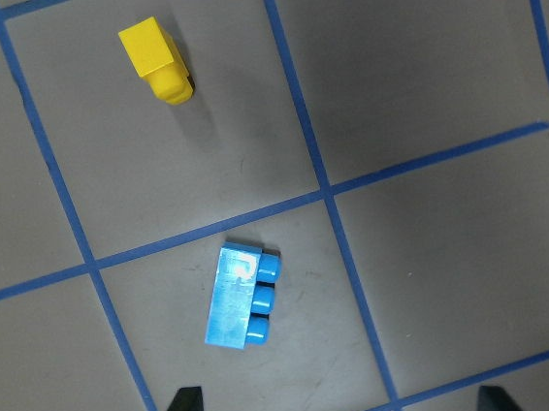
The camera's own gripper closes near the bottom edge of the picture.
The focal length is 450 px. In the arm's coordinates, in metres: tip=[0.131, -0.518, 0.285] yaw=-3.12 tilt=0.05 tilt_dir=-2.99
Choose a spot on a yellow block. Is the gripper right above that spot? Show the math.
Yellow block: pixel (155, 57)
Spot straight below the gripper: (308, 260)
Error right in the picture ≈ -0.118 m
Error up in the picture ≈ 0.178 m
Picture right, in the arm's axes = (cos(yaw), sin(yaw)) = (cos(-3.12), sin(-3.12)) = (-1.000, -0.022)
Picture up, in the arm's axes = (-sin(yaw), cos(yaw)) = (0.022, -1.000)
Move = error right × picture right + error up × picture up = -0.118 × (-1.000, -0.022) + 0.178 × (0.022, -1.000) = (0.122, -0.175) m
New position = tip + move = (0.131, -0.518) + (0.122, -0.175) = (0.253, -0.693) m
Length of the move = √(0.122² + (-0.175)²) = 0.213 m
Lined up (within 0.02 m)? 0.213 ≥ 0.02, so no
